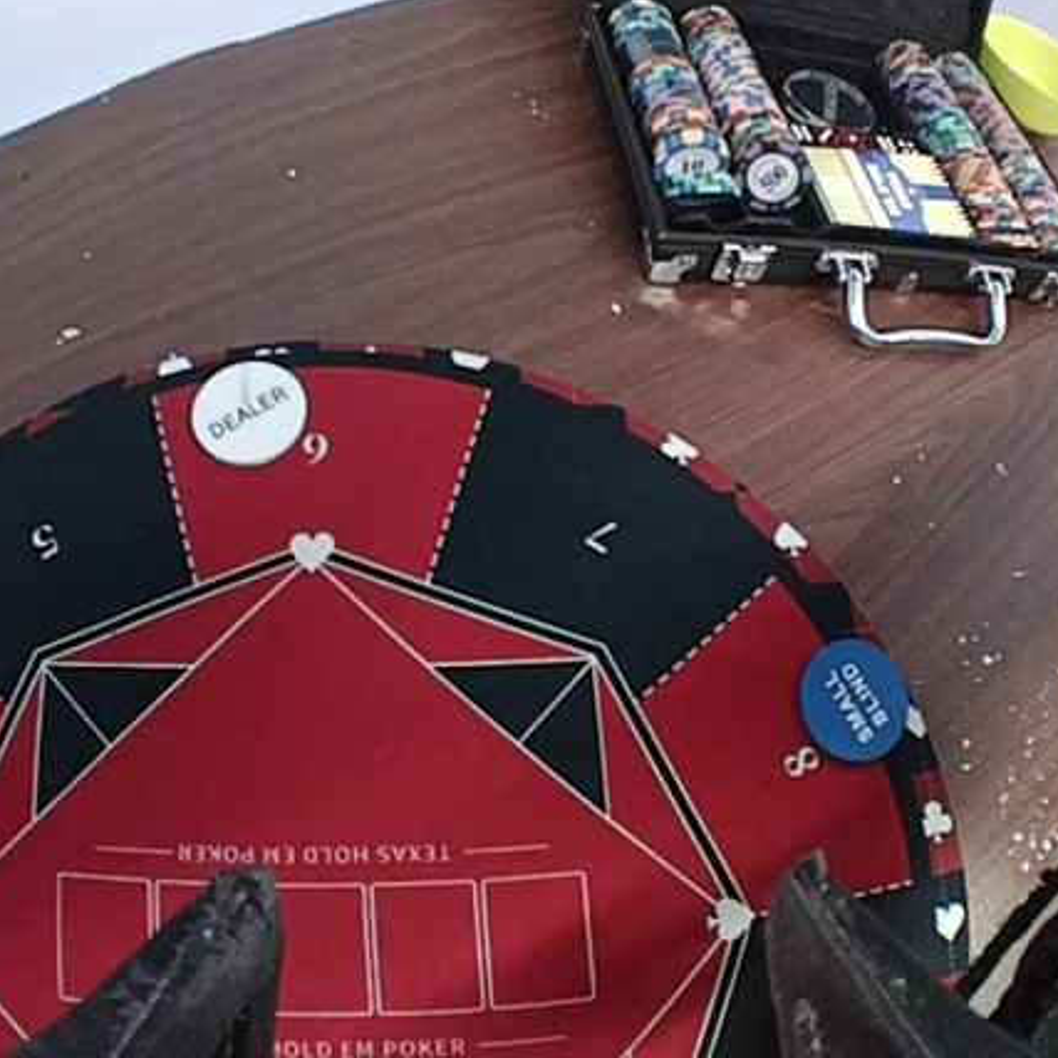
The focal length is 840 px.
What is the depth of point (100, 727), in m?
0.264
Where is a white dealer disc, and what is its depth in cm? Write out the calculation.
Pixel: (249, 417)
Edges: (208, 454), (291, 371)
Apparent size = √((291 − 208)² + (454 − 371)²) = 117 px
Actual size ≈ 4.8 cm
Depth = focal length × actual size ÷ apparent size = 840 × 4.8 ÷ 117 = 34.5 cm
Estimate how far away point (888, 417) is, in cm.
36.8
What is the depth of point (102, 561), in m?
0.292
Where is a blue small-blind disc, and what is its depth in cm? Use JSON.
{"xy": [853, 699], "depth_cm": 29.7}
